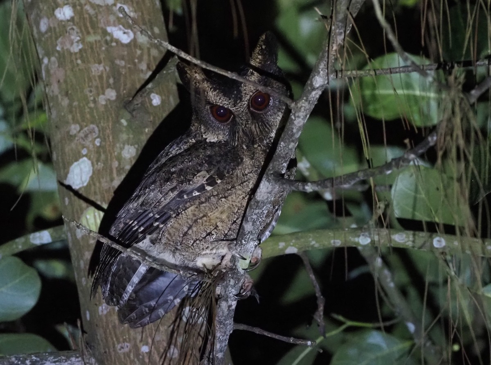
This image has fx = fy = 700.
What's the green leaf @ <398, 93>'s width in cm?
Measured across, the green leaf @ <398, 93> comes to 5.7 centimetres.
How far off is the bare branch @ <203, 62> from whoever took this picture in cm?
From where the picture was taken, the bare branch @ <203, 62> is about 42.5 centimetres away.
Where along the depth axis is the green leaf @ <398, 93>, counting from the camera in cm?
The depth of the green leaf @ <398, 93> is 61.9 centimetres.
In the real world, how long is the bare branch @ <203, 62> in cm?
The longest visible dimension of the bare branch @ <203, 62> is 12.0 centimetres.
